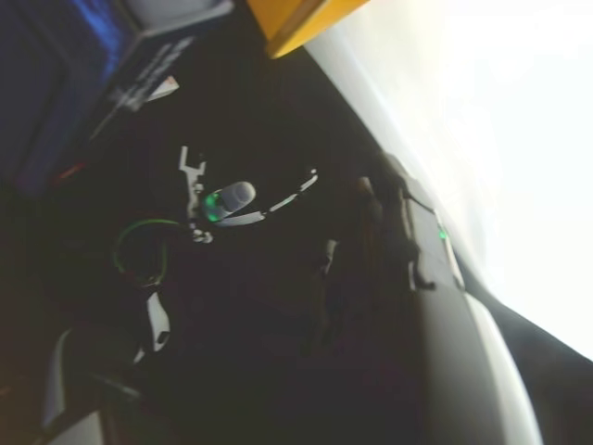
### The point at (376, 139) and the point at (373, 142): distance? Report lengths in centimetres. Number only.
0.7

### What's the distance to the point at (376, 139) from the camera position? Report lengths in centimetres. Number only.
52.0

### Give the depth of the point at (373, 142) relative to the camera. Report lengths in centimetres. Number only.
52.1

